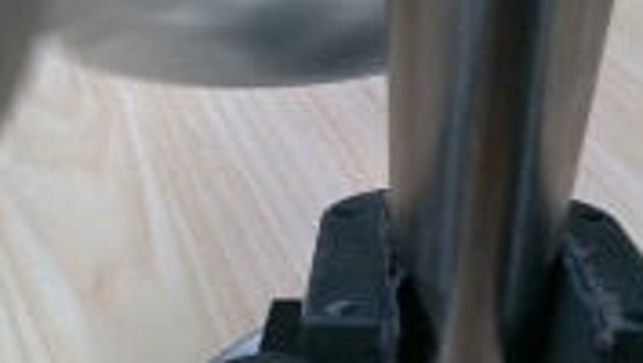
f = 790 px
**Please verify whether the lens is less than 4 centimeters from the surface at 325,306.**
No.

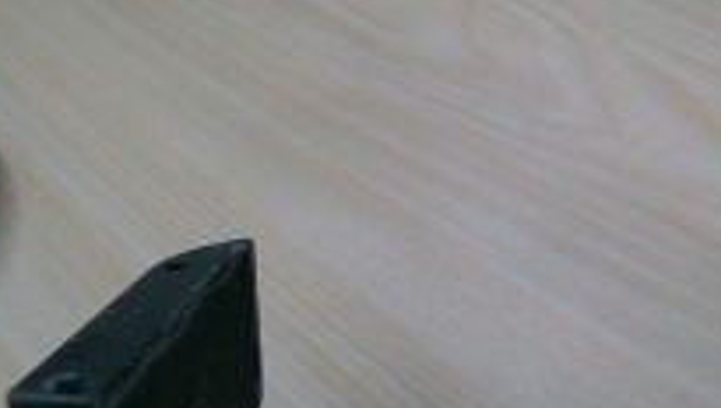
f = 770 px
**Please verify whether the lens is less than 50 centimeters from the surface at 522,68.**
Yes.

